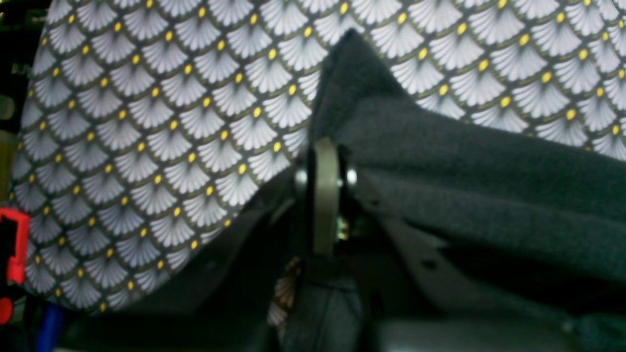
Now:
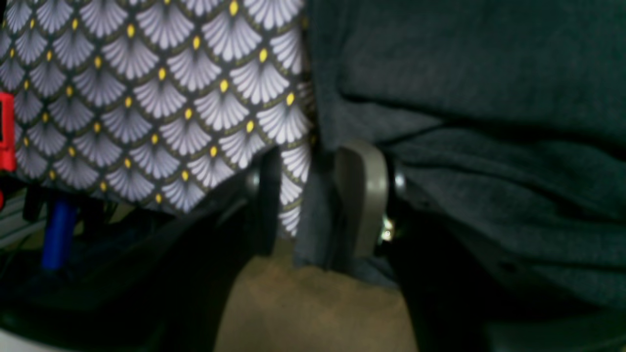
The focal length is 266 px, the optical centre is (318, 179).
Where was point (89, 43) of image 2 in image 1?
[117, 185]
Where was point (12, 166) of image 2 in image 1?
[21, 278]
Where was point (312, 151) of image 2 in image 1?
[298, 281]
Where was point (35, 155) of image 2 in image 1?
[45, 272]
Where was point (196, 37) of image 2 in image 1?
[209, 187]
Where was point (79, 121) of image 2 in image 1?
[95, 247]
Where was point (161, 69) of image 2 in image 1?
[175, 209]
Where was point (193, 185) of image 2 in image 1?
hidden
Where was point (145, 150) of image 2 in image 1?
[150, 274]
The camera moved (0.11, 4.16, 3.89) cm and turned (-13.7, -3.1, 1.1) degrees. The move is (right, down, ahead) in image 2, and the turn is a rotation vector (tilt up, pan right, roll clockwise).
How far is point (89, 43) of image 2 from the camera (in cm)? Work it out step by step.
Match in image 1: (117, 185)
Lens distortion: small
With the camera's turn undone = (117, 185) rotated by (13.7, 3.1, -1.1) degrees = (134, 125)
Parallax in y = 125 - 43 = 82 px
Pixels from centre = 125 - 179 = -54 px
Depth = (focal length * move down - pixels from centre * move ahead) / parallax = (266 * 4.16 - (-54) * 3.89) / 82 = (1106.56 - (-210.06)) / 82 = 1316.62 / 82 = 16.1 cm
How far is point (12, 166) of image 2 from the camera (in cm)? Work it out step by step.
Match in image 1: (21, 278)
Lens distortion: too large to triangulate
Depth by eye ~ 18.2 cm
